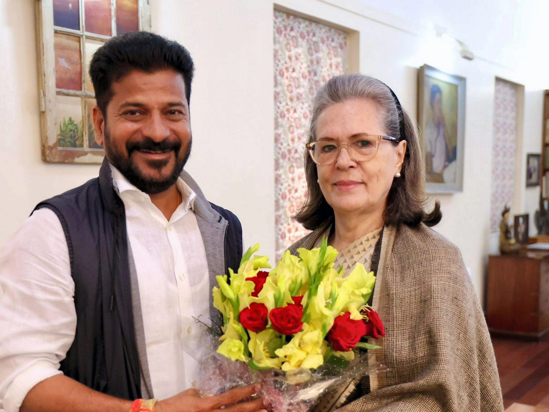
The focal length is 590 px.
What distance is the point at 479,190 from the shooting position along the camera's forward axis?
6609mm

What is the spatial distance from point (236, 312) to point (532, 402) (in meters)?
3.95

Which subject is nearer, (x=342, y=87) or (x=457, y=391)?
(x=457, y=391)

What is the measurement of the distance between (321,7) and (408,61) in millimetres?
1306

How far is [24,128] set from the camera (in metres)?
2.50

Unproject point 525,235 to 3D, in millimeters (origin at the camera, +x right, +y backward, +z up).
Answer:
(2936, -7040, -345)

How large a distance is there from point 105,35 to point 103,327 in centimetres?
176

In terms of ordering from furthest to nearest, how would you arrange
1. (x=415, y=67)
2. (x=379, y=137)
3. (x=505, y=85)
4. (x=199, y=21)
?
(x=505, y=85) → (x=415, y=67) → (x=199, y=21) → (x=379, y=137)

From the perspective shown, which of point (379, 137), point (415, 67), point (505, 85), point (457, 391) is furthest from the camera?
point (505, 85)

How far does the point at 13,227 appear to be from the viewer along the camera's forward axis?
2479 mm

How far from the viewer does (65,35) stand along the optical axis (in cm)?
259

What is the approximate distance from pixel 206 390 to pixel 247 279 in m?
0.26

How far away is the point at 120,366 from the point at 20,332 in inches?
10.4

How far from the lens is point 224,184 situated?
11.4 ft

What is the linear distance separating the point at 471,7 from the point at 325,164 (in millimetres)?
5462

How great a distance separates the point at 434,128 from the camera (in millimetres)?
5541

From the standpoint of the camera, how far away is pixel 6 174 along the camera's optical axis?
2451 mm

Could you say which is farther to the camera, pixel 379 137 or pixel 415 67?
pixel 415 67

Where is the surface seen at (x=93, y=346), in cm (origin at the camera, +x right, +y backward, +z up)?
(-46, -146, -35)

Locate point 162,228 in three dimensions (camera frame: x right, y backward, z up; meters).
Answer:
(-0.32, -1.65, -0.06)

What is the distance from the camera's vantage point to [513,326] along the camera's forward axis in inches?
250

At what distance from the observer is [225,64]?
135 inches

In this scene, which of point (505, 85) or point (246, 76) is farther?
point (505, 85)
